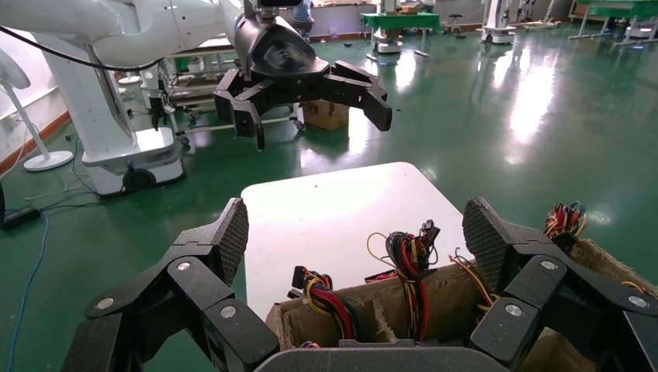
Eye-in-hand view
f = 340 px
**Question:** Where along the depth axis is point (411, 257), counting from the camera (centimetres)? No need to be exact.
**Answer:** About 35cm

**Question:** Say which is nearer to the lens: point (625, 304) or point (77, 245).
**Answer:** Point (625, 304)

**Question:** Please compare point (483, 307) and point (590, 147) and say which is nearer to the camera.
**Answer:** Point (483, 307)

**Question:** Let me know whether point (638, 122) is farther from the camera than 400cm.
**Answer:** Nope

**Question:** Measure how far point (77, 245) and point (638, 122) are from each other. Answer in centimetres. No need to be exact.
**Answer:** About 394cm

